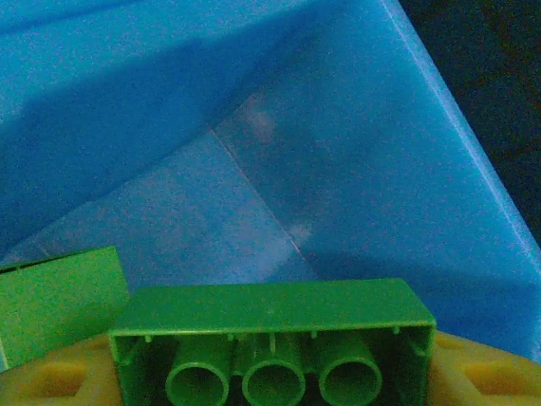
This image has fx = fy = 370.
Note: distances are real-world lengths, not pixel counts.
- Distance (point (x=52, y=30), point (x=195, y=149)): 5.4 inches
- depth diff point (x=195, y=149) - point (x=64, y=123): 5.1 inches
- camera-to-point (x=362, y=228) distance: 7.0 inches
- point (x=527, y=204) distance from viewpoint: 7.2 inches
